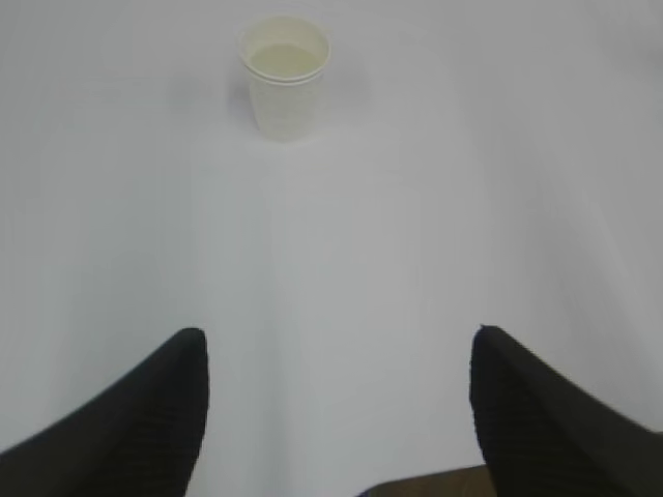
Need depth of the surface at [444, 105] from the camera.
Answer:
19.9 in
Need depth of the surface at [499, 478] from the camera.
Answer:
4.0 in
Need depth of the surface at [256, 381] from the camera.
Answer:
14.1 in
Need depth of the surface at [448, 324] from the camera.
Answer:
15.4 in
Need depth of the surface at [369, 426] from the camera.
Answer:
13.8 in
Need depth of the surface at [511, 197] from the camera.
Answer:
17.9 in
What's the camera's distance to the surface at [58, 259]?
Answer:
15.4 in
